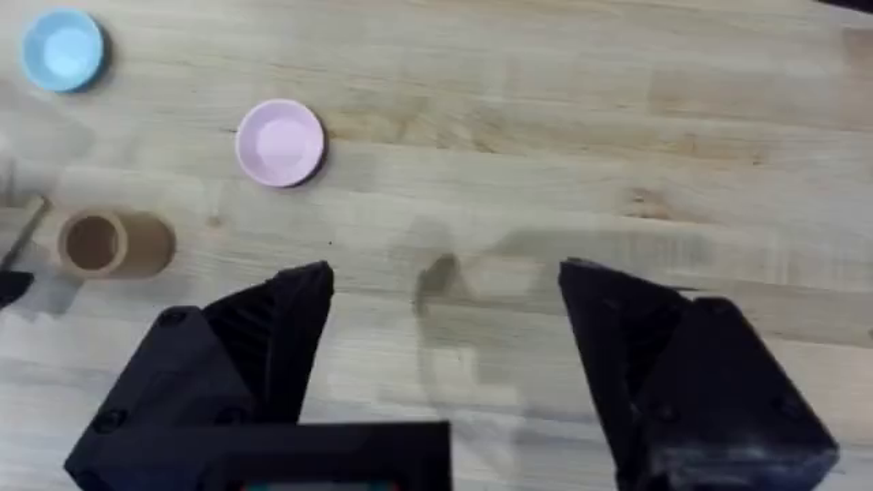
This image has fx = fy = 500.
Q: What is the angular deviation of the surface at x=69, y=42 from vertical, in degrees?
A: Around 88 degrees.
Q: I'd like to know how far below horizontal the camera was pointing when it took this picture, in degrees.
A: Around 85 degrees.
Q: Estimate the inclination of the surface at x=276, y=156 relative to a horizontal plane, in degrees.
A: Around 2 degrees.
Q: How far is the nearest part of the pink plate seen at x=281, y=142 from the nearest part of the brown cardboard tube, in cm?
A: Around 8 cm.
